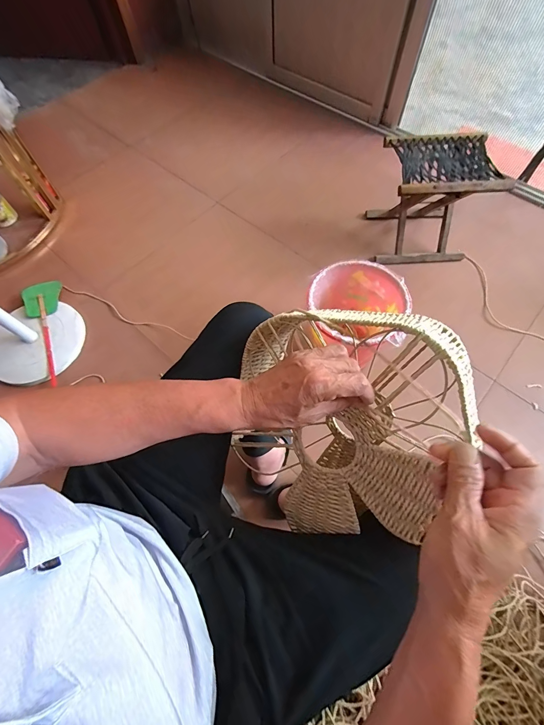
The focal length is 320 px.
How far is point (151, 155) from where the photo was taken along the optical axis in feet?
4.725

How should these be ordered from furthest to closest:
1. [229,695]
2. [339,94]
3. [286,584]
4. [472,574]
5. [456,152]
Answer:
[339,94], [456,152], [286,584], [229,695], [472,574]

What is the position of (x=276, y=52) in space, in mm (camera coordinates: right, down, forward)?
(21, -1526, 1577)

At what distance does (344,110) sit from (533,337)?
1313 millimetres

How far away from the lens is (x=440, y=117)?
64.82 inches

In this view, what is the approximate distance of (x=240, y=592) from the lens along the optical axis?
0.374 m

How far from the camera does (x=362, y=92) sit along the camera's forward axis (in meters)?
1.409

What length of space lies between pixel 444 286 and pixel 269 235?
658mm

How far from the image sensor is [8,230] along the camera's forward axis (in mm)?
1213

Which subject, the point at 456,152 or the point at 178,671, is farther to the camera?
the point at 456,152

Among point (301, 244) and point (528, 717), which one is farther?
point (301, 244)

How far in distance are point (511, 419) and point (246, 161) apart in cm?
147.2

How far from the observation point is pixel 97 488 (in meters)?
0.436

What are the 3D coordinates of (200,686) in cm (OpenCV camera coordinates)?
(-6.4, 28.9, 28.5)

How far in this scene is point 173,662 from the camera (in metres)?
0.275

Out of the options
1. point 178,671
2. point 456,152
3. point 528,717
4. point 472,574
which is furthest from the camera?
point 456,152

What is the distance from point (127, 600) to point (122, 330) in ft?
2.926

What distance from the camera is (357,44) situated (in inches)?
50.72

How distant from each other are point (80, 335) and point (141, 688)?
99.5 cm

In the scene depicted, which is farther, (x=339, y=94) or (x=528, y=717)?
(x=339, y=94)

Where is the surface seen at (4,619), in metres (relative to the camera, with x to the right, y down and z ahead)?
(-0.162, 0.155, 0.193)

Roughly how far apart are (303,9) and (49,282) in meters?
1.487

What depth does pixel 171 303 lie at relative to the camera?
110.2 centimetres
